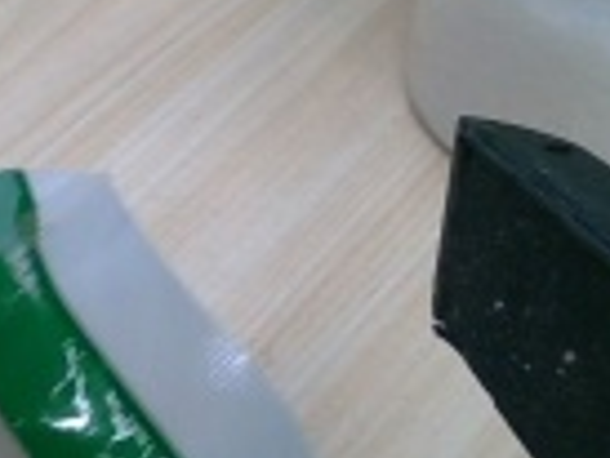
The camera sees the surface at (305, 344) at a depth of 8 inches.
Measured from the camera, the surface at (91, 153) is 9 inches away.
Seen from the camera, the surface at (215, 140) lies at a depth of 9 inches.
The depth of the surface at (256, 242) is 8 inches.
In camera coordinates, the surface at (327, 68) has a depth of 10 inches.
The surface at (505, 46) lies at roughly 8 inches from the camera.
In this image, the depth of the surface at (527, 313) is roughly 4 inches.
